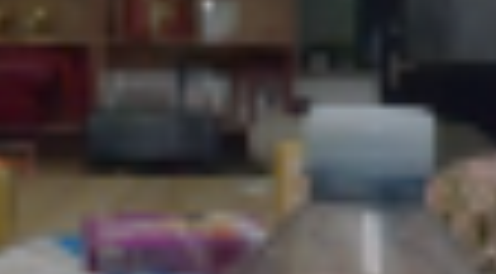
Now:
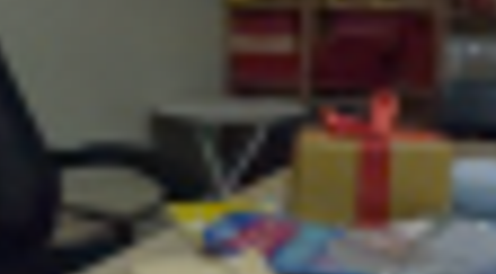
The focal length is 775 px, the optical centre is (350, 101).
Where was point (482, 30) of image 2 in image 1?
[142, 62]
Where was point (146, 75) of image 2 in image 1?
out of view
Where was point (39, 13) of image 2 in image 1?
out of view
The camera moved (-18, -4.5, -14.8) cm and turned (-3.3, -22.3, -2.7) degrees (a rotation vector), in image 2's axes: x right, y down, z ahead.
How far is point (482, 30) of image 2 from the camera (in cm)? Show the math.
Match in image 1: (142, 62)
Lens distortion: too large to triangulate
Estimated depth ≈ 347.4 cm
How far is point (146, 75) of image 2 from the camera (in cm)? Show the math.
Match in image 1: out of view, so can't triangulate
Estimated depth ≈ 301.5 cm
